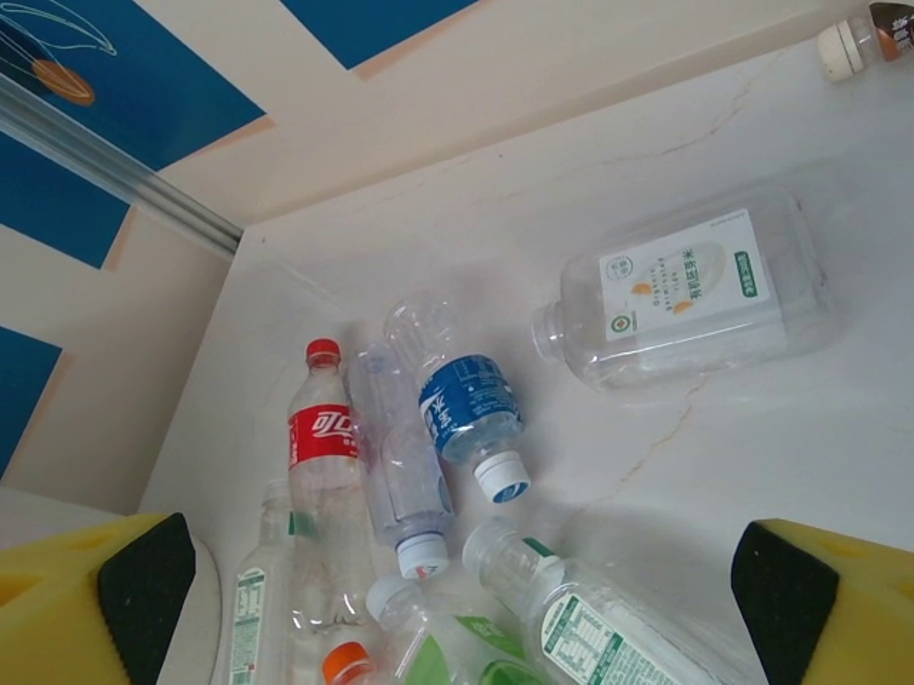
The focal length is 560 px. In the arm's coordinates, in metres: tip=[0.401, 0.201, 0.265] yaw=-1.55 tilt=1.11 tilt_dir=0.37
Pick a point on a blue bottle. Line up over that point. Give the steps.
Blue bottle: at (469, 408)
Where the gripper would land: (752, 627)
Offset right in the image ≈ -0.125 m
Offset up in the image ≈ 0.126 m
Image right, in the arm's axes = (cos(yaw), sin(yaw)) = (cos(-1.55), sin(-1.55)) = (0.021, -1.000)
Image up, in the arm's axes = (-sin(yaw), cos(yaw)) = (1.000, 0.021)
Move = offset right * image right + offset up * image up = -0.125 * (0.021, -1.000) + 0.126 * (1.000, 0.021) = (0.123, 0.128) m
Target = tip + move = (0.401, 0.201) + (0.123, 0.128) = (0.524, 0.329) m
Length of the move = sqrt(0.123^2 + 0.128^2) = 0.178 m
Lined up to begin with (within 0.02 m)? 0.178 >= 0.02, so no
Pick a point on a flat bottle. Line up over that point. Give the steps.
Flat bottle: at (686, 286)
Where the gripper would land: (752, 627)
Offset right in the image ≈ 0.015 m (measured parallel to the ground, though from here the point appears left of the landing spot)
Offset up in the image ≈ 0.165 m
Image right, in the arm's axes = (cos(yaw), sin(yaw)) = (cos(-1.55), sin(-1.55)) = (0.021, -1.000)
Image up, in the arm's axes = (-sin(yaw), cos(yaw)) = (1.000, 0.021)
Move = offset right * image right + offset up * image up = 0.015 * (0.021, -1.000) + 0.165 * (1.000, 0.021) = (0.165, -0.012) m
Target = tip + move = (0.401, 0.201) + (0.165, -0.012) = (0.566, 0.189) m
Length of the move = sqrt(0.165^2 + (-0.012)^2) = 0.165 m
Lined up to begin with (within 0.02 m)? 0.165 >= 0.02, so no
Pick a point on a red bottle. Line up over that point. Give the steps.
Red bottle: at (322, 427)
Where the gripper would land: (752, 627)
Offset right in the image ≈ -0.262 m
Offset up in the image ≈ 0.144 m
Image right, in the arm's axes = (cos(yaw), sin(yaw)) = (cos(-1.55), sin(-1.55)) = (0.021, -1.000)
Image up, in the arm's axes = (-sin(yaw), cos(yaw)) = (1.000, 0.021)
Move = offset right * image right + offset up * image up = -0.262 * (0.021, -1.000) + 0.144 * (1.000, 0.021) = (0.138, 0.265) m
Target = tip + move = (0.401, 0.201) + (0.138, 0.265) = (0.539, 0.466) m
Length of the move = sqrt(0.138^2 + 0.265^2) = 0.299 m
Lined up to begin with (within 0.02 m)? 0.299 >= 0.02, so no
